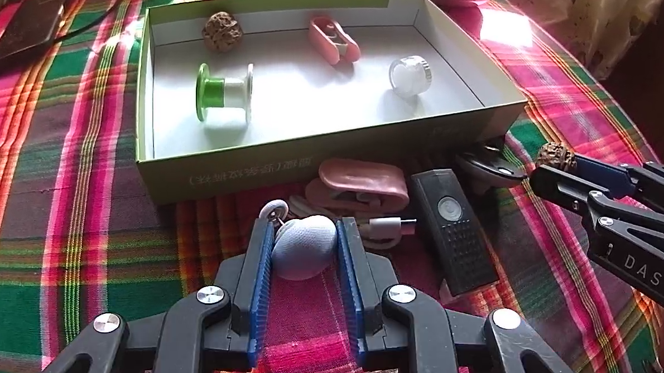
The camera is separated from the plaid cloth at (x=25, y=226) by 14 centimeters.
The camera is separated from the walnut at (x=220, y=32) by 23 centimeters.
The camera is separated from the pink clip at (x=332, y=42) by 24 centimeters.
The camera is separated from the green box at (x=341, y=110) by 22 centimeters.
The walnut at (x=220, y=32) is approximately 3 centimeters in width.
